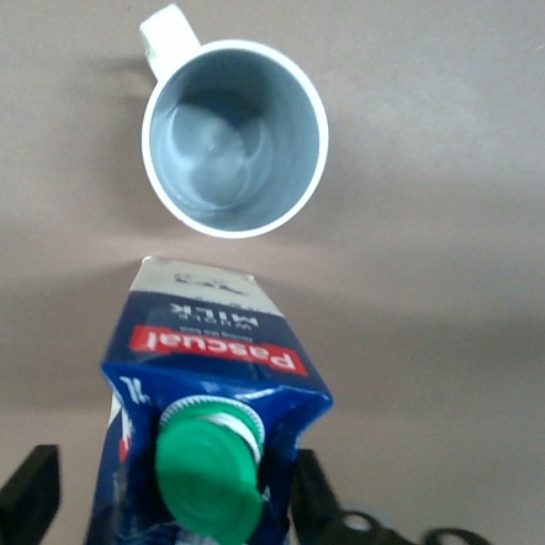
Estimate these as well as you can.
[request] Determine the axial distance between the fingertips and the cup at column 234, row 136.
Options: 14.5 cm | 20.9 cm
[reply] 14.5 cm
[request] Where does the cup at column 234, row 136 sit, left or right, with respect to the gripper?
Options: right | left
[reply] right
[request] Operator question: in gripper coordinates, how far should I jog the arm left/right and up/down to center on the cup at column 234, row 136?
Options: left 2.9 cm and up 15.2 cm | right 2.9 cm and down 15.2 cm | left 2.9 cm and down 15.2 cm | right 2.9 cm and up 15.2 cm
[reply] right 2.9 cm and up 15.2 cm
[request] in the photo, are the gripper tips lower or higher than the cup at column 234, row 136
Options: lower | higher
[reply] lower
